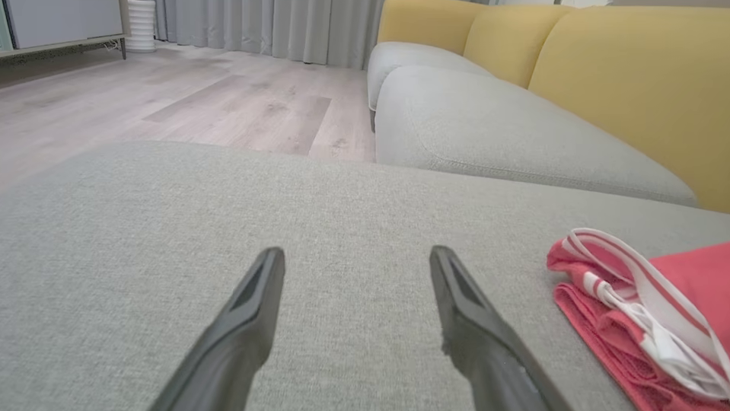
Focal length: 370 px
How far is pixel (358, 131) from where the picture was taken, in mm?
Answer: 1826 millimetres
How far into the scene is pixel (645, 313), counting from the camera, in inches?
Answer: 7.9 inches
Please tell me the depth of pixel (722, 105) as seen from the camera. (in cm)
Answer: 73.2 centimetres
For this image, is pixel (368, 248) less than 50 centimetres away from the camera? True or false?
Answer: true
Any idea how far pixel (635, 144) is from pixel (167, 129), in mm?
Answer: 1569 millimetres
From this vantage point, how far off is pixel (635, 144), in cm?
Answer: 94.1 centimetres
